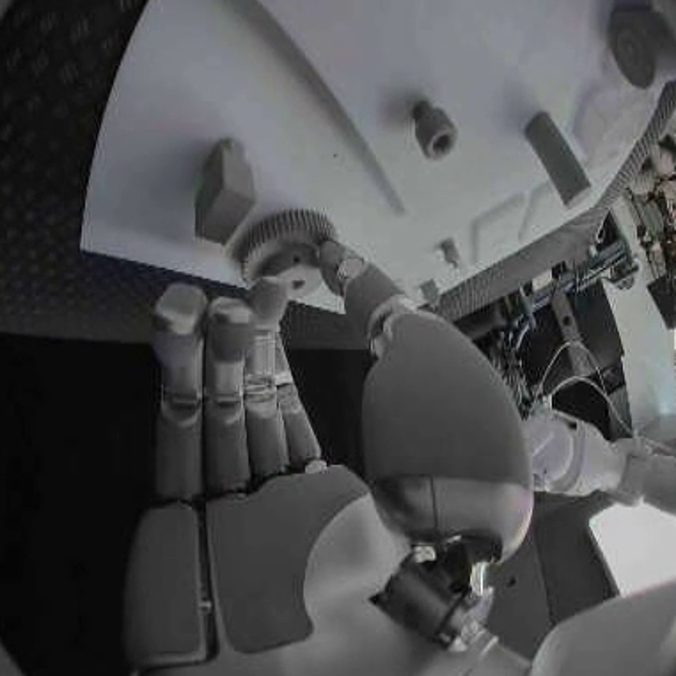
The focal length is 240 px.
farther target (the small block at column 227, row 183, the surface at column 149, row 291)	the surface at column 149, row 291
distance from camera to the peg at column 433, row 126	6.1 cm
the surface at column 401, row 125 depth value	7.3 cm
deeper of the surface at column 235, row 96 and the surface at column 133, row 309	the surface at column 133, row 309
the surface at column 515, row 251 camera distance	28.3 cm
